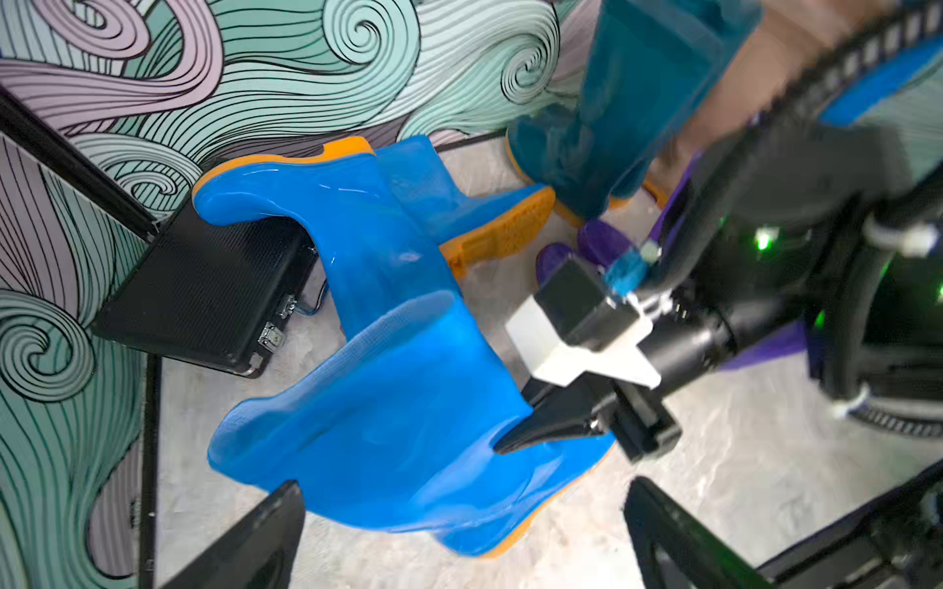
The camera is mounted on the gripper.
Calculate the tool-frame translation, excluding approach, that aligns the gripper with the dark teal boot at pixel 666,45. I need it in centimeters. Round it. Leave out the unit. Use signs: + is left and up.
=> -21, 15
In the approach direction, what's the distance between the fingertips and the dark teal boot at pixel 666,45? I need it in centimeters. Round it. Leave out the unit.
=> 36
